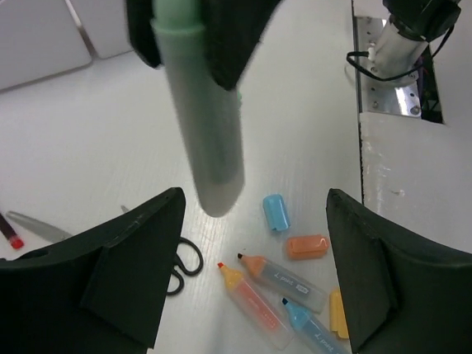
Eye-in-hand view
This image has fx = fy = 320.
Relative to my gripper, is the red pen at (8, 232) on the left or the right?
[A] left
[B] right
[A]
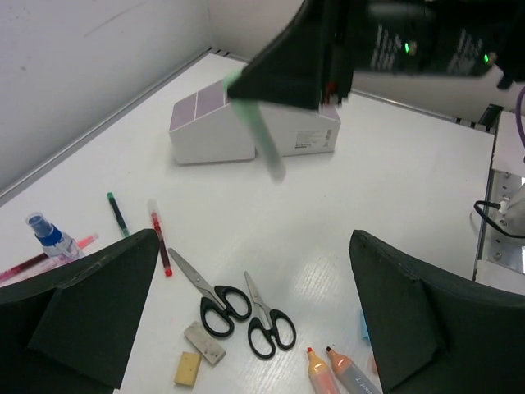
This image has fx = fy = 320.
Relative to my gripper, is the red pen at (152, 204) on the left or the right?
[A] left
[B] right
[A]
